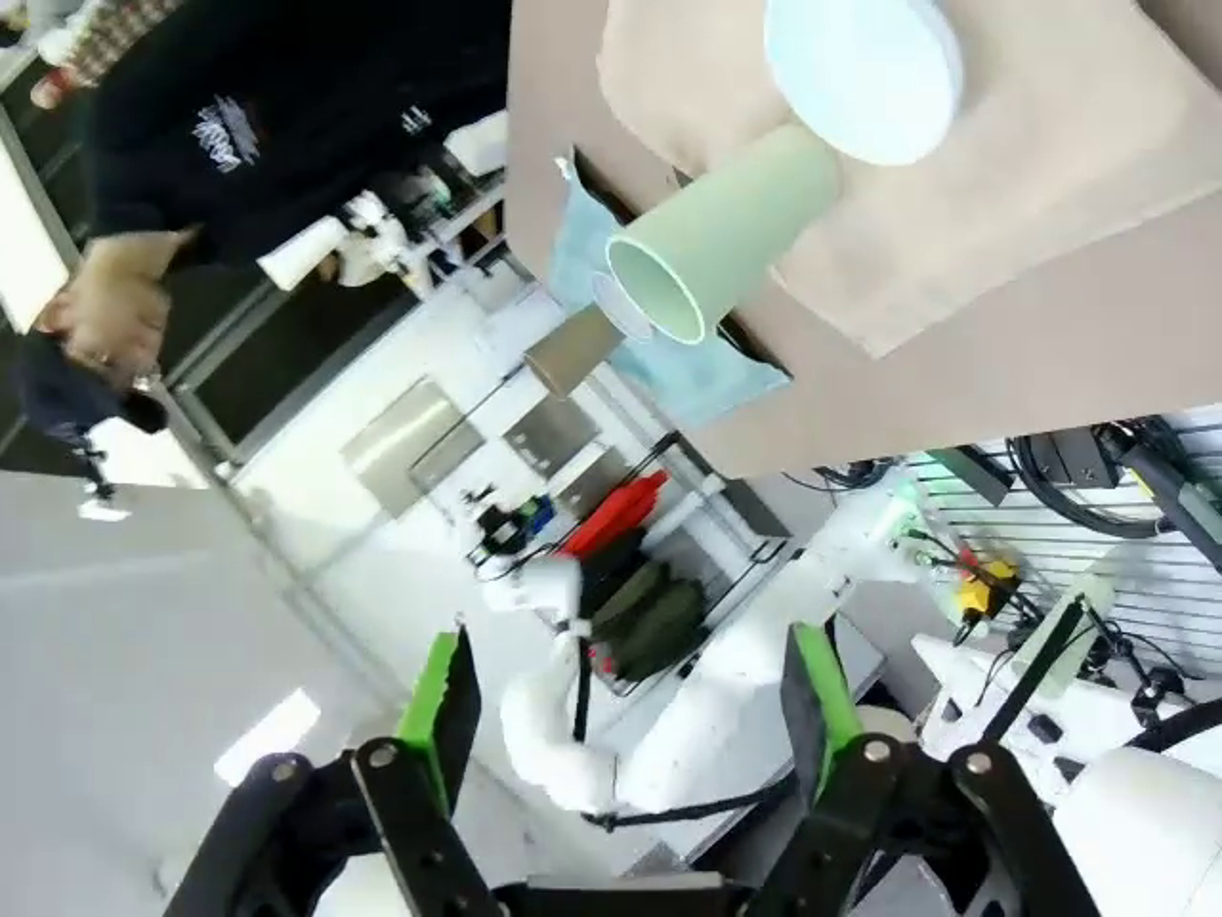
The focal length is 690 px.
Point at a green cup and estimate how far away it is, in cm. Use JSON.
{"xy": [697, 253], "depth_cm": 38.8}
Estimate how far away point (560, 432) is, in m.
4.580
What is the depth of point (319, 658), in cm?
366.5
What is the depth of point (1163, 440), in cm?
49.2
